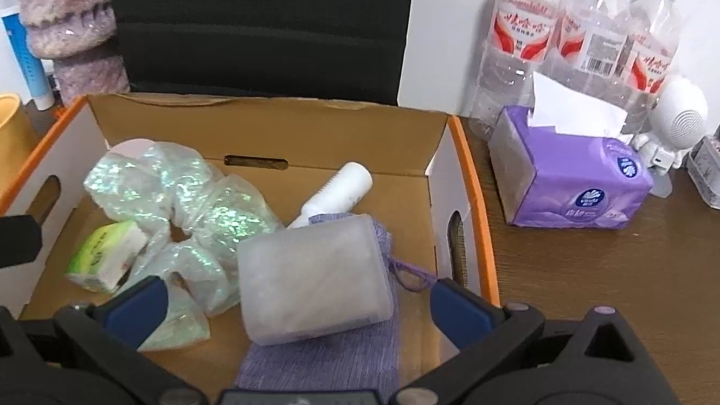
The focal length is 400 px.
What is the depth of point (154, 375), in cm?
6.1
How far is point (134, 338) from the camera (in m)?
0.10
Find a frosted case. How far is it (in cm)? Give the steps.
Position in the image: (315, 276)
Opposite edges: (240, 297), (386, 264)
Apparent size = √((386 - 240)² + (297 - 264)²) = 150 px
True size ≈ 8.6 cm
Depth = focal length · true size / apparent size = 400 · 8.6 / 150 = 22.9 cm
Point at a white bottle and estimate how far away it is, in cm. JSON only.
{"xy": [340, 192], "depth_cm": 30.5}
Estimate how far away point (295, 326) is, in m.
0.21
